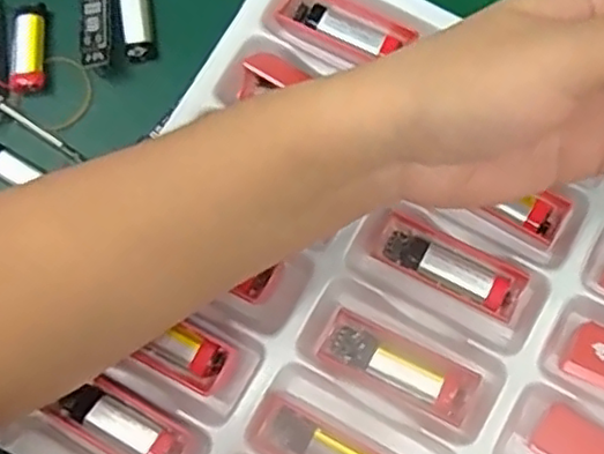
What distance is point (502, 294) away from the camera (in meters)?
0.362

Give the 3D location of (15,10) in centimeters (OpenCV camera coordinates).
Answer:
(-16.9, -13.0, 46.2)

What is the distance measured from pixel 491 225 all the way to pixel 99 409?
0.220 metres

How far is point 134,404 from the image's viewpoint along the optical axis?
1.260 feet

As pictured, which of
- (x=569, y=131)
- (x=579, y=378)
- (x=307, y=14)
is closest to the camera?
(x=569, y=131)

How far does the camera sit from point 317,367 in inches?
14.38

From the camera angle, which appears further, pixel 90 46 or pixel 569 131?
pixel 90 46

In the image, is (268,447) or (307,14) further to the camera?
(307,14)

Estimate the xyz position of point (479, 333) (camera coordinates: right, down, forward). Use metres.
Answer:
(0.093, 0.055, 0.369)

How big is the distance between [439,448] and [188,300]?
0.141 meters

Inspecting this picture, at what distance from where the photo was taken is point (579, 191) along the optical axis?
36.6 cm

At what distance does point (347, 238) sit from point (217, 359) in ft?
0.294

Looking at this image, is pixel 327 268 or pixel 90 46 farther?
pixel 90 46

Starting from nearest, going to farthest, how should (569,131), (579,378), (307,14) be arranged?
(569,131)
(579,378)
(307,14)

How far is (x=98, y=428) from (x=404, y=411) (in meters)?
0.152

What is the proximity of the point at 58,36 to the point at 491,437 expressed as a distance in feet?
1.114

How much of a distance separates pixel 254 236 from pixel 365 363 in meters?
0.111

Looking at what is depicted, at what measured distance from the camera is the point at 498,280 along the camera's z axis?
0.364 meters

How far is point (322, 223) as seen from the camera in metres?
0.291

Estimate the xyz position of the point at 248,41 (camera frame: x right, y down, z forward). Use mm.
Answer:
(-29, -105, 416)

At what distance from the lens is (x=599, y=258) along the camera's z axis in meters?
0.372

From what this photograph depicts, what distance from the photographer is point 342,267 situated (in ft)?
1.229

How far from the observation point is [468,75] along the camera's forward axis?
0.230 metres
